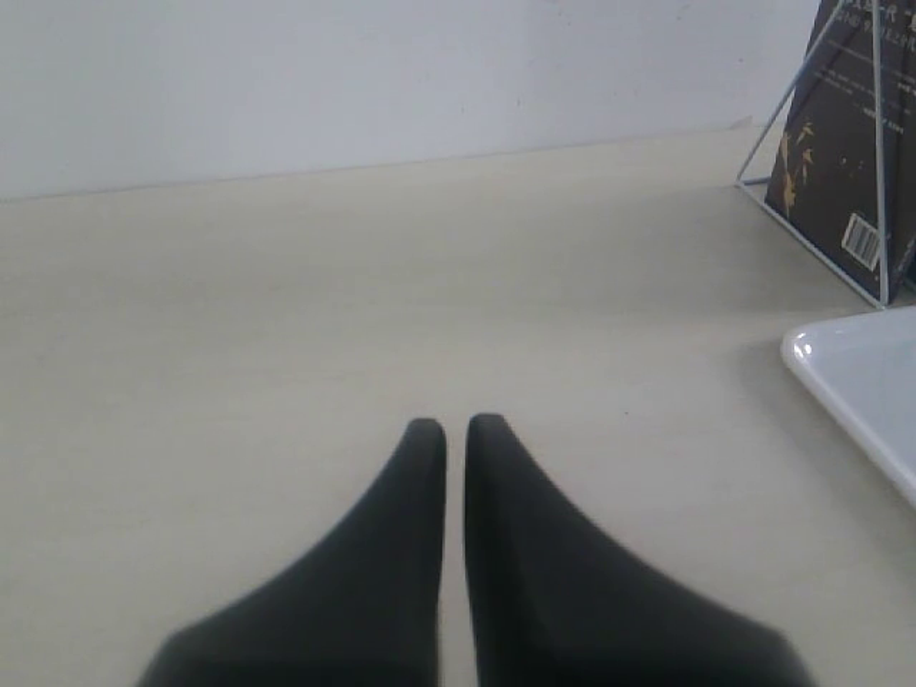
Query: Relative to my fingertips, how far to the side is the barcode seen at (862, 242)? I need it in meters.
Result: Right 0.265 m.
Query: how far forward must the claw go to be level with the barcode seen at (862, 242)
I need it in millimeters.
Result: 352 mm.
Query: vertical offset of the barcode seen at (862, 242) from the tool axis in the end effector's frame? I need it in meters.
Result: Down 0.049 m.
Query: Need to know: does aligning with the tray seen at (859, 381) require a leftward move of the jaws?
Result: No.
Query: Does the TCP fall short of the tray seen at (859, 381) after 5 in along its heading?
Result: Yes.
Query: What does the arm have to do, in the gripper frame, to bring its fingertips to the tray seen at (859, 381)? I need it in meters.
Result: Right 0.219 m / down 0.100 m / forward 0.249 m.
